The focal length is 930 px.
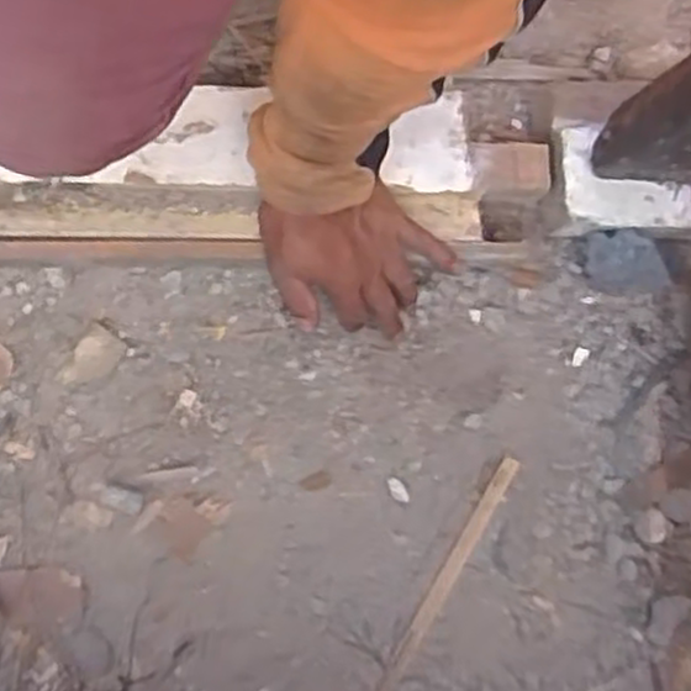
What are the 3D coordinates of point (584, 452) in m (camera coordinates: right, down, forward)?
(0.178, 0.078, 0.754)

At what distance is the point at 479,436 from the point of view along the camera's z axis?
747mm

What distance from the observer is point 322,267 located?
2.124ft

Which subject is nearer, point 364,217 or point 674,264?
point 364,217

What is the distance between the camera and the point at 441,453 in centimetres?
74.6

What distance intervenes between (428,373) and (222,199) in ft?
0.691

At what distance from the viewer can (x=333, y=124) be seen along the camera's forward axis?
54.1 cm

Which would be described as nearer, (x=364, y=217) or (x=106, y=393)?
(x=364, y=217)

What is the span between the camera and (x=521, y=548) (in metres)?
0.750

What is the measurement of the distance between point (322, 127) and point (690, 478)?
40.4 cm

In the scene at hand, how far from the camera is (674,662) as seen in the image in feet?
2.516

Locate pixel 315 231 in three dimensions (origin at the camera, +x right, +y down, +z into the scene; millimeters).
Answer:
(-21, -79, 637)

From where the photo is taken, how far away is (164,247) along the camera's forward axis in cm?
66.8

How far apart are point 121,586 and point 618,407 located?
402 millimetres

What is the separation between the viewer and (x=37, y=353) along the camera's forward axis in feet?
2.332

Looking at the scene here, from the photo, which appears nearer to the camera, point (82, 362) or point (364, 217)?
point (364, 217)

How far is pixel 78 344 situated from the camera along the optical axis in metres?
0.715

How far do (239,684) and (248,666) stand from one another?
1.3cm

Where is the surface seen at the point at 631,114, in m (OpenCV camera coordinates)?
(0.183, -0.151, 0.615)

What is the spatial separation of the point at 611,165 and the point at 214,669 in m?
0.464

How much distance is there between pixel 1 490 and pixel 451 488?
34.4 centimetres
